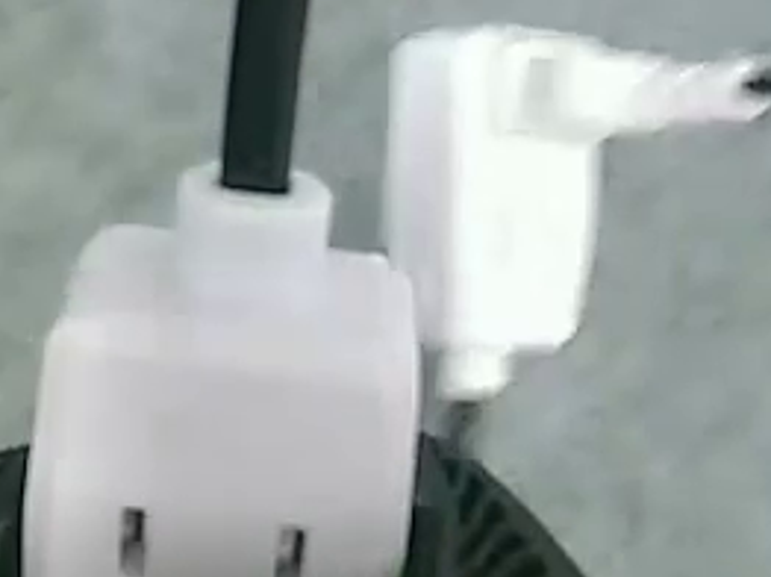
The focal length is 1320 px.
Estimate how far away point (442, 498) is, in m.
0.12
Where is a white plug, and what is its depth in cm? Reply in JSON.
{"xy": [504, 110], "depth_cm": 20.2}
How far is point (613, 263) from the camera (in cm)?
24.9
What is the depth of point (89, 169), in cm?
18.9
